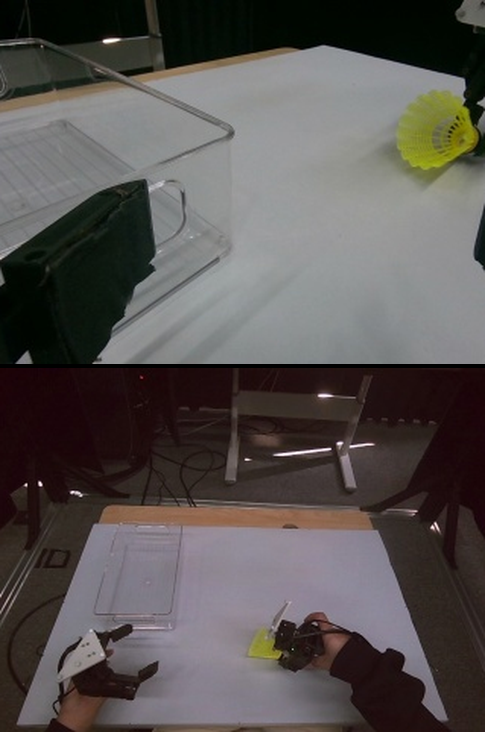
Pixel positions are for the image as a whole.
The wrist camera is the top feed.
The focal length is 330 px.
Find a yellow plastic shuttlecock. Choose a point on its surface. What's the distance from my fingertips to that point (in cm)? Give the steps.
Where the fingertips would meet: pixel (311, 203), depth: about 11.4 cm
Yellow plastic shuttlecock: pixel (435, 129), depth: about 28.5 cm
Forward = object depth - fingertip depth = 28.5 - 11.4 = 17.1 cm
Right of the fingertips: about 12.2 cm
Down from the fingertips: about -5.3 cm
Straight-line distance = sqrt(forward^2 + right^2 + down^2) = sqrt(17.1^2 + 12.2^2 + (-5.3)^2) = 21.7 cm
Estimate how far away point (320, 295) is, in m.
0.18
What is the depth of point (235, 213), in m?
0.23
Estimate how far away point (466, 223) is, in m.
0.24
